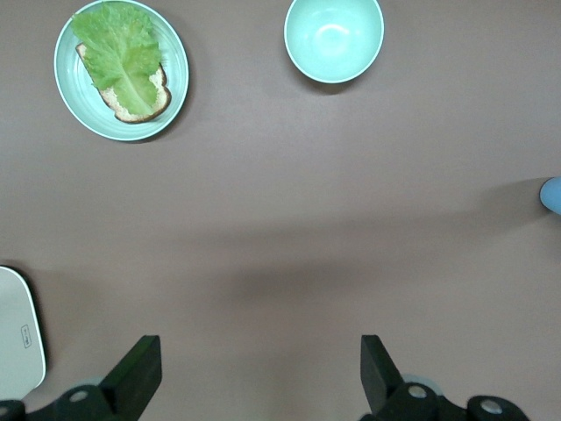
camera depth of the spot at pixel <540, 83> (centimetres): 51.2
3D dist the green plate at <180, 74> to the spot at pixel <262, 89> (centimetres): 12.5
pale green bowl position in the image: <333, 37>
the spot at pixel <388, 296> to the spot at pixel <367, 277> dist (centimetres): 5.0
